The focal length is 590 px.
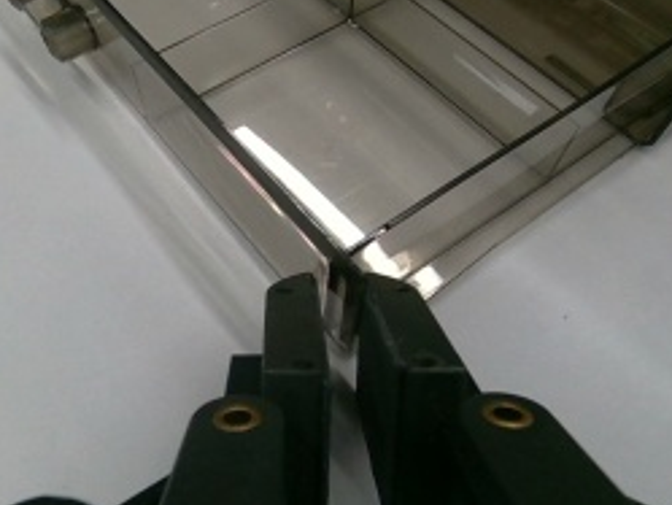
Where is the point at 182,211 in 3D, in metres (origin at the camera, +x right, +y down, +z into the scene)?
(-0.035, -0.009, 0.133)

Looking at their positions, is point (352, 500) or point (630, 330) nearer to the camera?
point (352, 500)

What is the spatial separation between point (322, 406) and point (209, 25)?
0.135m

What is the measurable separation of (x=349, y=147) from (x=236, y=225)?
0.037 m

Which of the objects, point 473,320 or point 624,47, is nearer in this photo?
point 473,320

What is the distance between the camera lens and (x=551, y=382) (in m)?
0.118

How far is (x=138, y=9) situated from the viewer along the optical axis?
0.563ft

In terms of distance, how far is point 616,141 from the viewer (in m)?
0.153

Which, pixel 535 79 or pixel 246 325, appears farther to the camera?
pixel 535 79

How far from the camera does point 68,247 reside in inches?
4.95

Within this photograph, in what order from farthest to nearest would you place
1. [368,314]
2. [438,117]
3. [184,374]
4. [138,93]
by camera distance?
[438,117] → [138,93] → [184,374] → [368,314]

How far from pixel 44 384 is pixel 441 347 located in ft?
0.258

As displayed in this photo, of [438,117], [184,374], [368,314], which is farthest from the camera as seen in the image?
[438,117]

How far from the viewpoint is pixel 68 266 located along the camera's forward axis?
0.403 feet

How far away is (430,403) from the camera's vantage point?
70mm

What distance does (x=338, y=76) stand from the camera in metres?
0.162

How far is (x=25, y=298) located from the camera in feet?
0.387

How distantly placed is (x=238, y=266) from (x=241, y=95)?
53 millimetres

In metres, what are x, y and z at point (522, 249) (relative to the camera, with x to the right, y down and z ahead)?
(0.041, 0.000, 0.135)

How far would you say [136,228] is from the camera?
0.130m

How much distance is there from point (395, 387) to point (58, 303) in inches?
3.18

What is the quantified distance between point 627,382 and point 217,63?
0.126 meters

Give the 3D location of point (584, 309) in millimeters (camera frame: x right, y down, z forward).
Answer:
(52, 12, 127)
